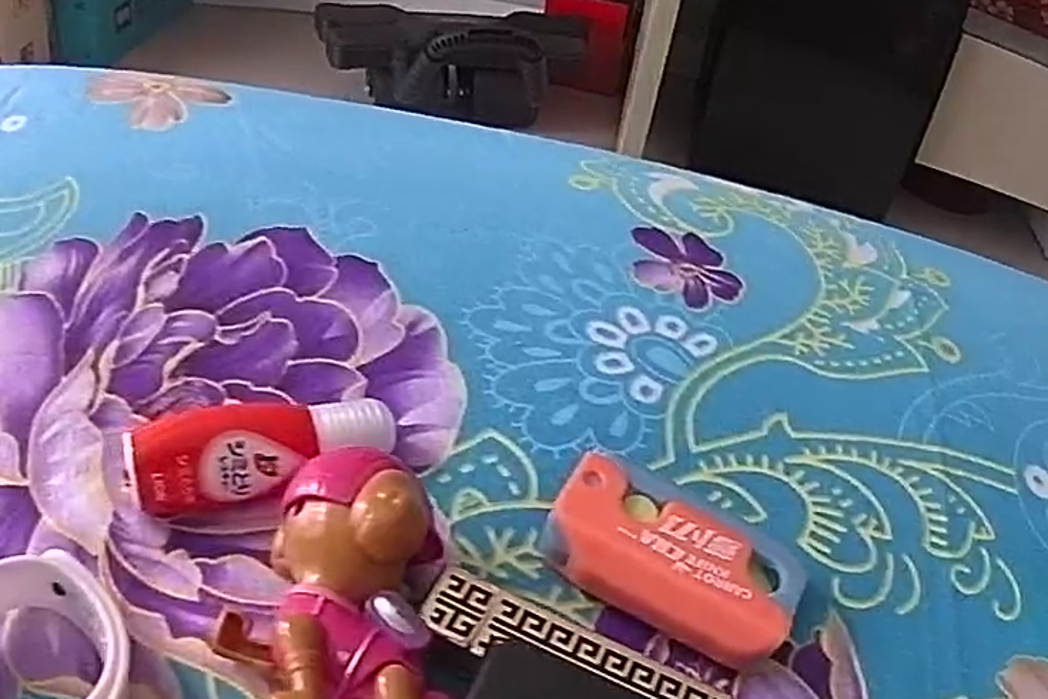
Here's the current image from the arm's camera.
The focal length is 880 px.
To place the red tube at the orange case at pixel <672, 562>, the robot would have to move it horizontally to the right in the image.
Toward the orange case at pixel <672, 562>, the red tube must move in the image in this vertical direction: down.
